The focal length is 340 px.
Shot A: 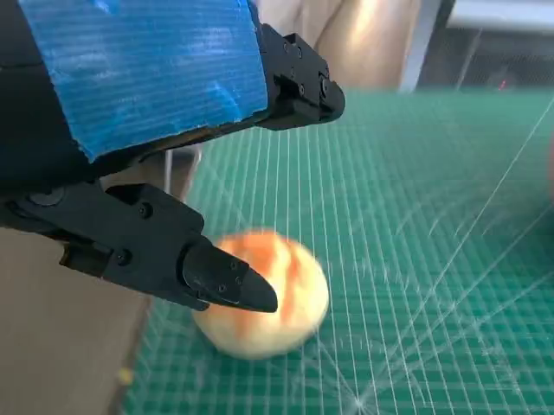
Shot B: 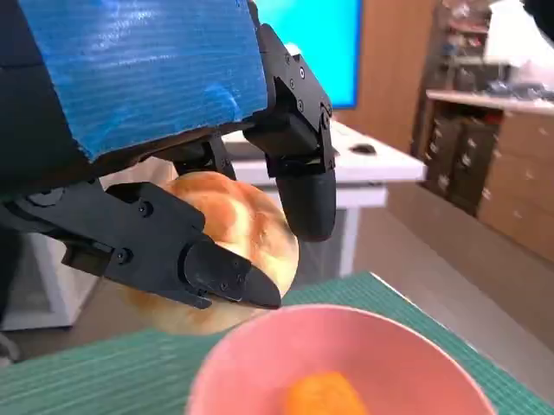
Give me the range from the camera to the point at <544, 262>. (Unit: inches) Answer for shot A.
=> approx. 9.5 inches
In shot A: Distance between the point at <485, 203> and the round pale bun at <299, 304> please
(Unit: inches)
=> approx. 7.9 inches
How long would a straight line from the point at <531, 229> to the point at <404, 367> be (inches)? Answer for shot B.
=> approx. 84.0 inches
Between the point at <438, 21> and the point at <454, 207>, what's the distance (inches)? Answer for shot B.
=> approx. 59.1 inches
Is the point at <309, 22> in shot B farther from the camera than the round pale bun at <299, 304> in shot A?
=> yes
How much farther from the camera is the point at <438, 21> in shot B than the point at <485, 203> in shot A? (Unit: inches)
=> 95.2 inches
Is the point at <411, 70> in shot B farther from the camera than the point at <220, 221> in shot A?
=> yes
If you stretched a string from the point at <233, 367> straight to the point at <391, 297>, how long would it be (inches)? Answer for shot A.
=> approx. 4.3 inches
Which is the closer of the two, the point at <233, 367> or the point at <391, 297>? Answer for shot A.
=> the point at <233, 367>
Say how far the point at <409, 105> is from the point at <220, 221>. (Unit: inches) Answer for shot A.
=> approx. 10.5 inches
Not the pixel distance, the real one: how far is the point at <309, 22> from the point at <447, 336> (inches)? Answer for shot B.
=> approx. 37.7 inches
